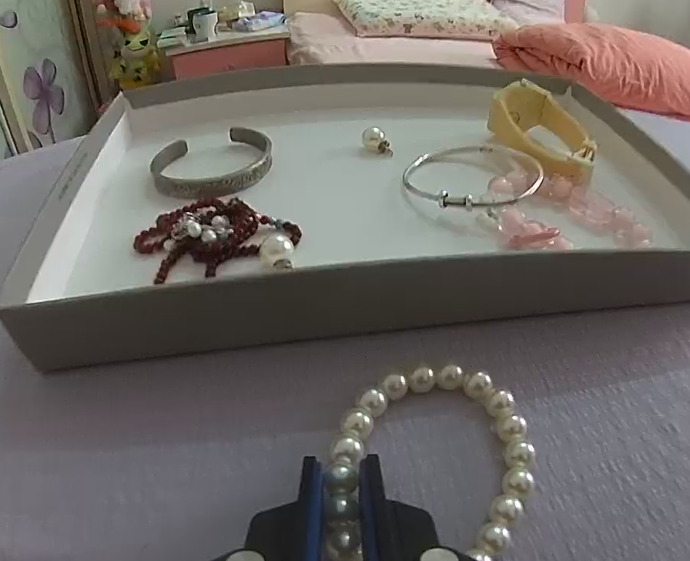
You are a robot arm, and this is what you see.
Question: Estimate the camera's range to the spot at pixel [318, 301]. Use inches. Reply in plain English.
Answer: Roughly 5.8 inches from the viewpoint.

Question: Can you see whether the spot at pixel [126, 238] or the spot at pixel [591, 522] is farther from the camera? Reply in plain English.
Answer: The spot at pixel [126, 238].

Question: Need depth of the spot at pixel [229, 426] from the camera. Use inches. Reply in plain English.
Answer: About 5.4 inches from the camera.

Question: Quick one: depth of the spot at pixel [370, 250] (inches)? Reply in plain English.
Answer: 7.8 inches, roughly.

